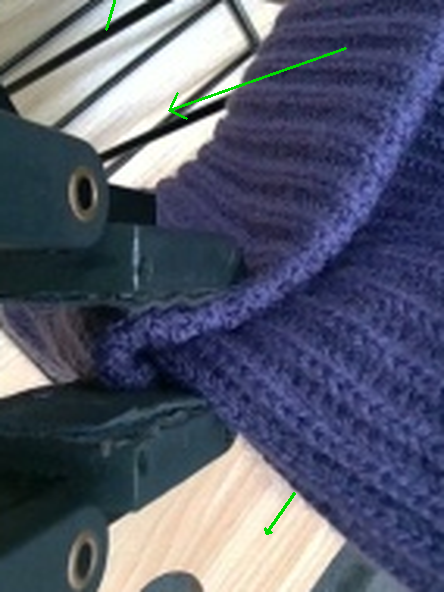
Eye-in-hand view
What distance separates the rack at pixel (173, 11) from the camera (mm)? Close to 324 millimetres.
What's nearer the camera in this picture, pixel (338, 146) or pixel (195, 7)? It's pixel (338, 146).
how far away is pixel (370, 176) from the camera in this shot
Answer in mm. Roughly 91 millimetres.
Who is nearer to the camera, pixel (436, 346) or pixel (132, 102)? Pretty sure it's pixel (436, 346).
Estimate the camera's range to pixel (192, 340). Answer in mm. Roughly 88 millimetres from the viewpoint.
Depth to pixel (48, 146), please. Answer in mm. About 60 millimetres from the camera.
